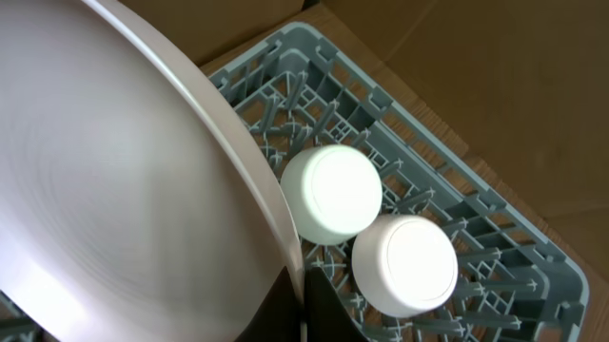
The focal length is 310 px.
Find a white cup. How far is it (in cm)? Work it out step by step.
Position in the image: (330, 180)
Edges: (317, 147), (350, 237)
Size in pixels = sqrt((350 - 317)^2 + (237 - 147)^2) = 96 px
Real size: about 10.0 cm
Depth = focal length * real size / size in pixels = 310 * 10.0 / 96 = 32.3 cm
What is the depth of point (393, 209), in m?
0.428
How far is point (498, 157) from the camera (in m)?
0.500
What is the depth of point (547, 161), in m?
0.451
